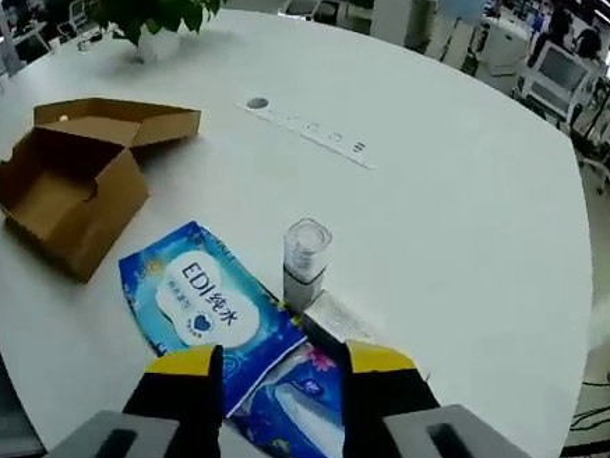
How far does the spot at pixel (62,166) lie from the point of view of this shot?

Approx. 39.3 centimeters

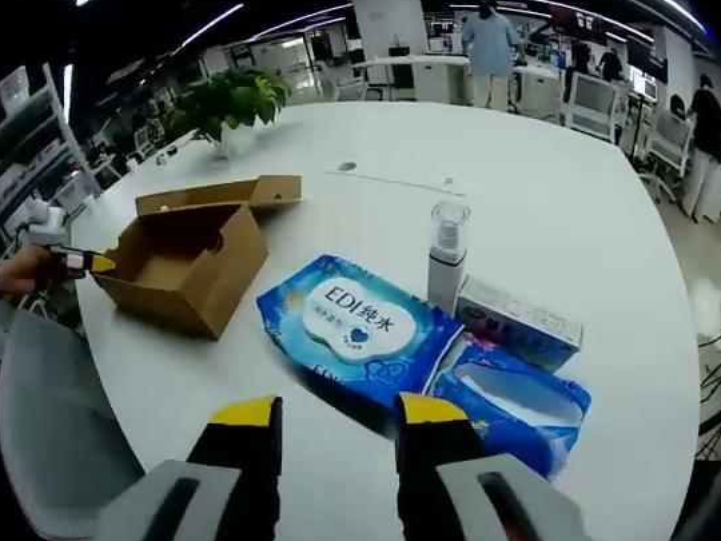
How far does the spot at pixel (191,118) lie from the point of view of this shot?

Approx. 60.2 centimeters

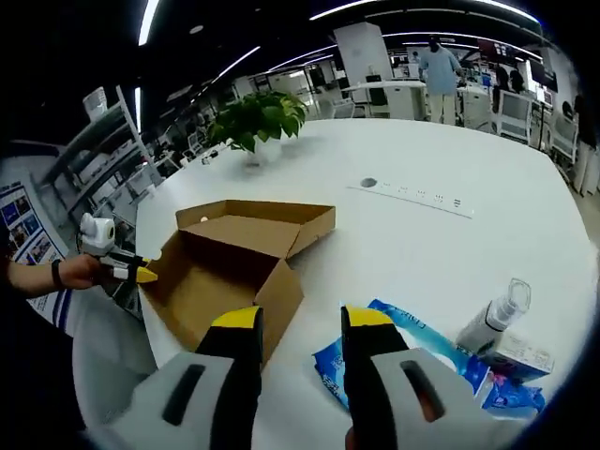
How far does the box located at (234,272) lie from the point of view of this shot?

Approx. 33.8 centimeters

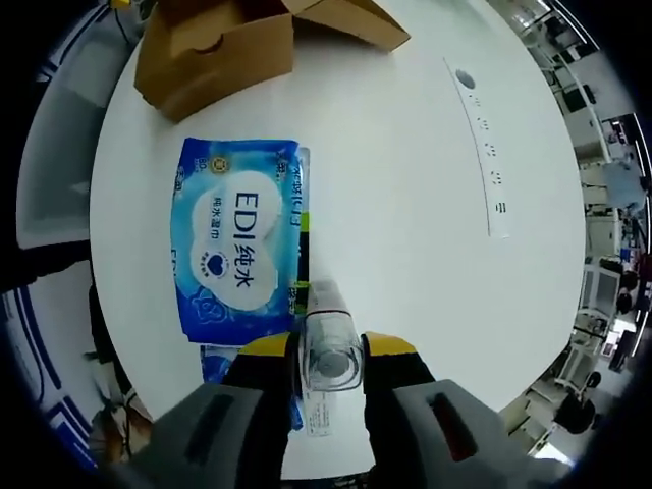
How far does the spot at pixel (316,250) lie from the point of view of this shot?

Approx. 20.0 centimeters

